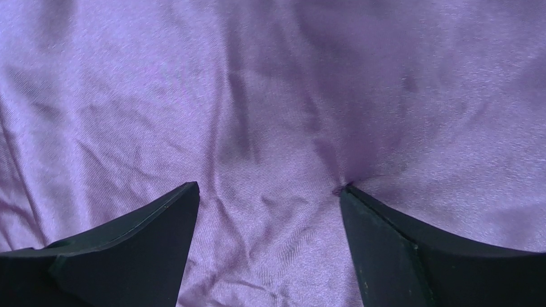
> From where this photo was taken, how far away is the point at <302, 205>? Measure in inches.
6.4 inches.
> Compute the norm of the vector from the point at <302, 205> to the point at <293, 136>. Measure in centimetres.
Around 4.1 centimetres.
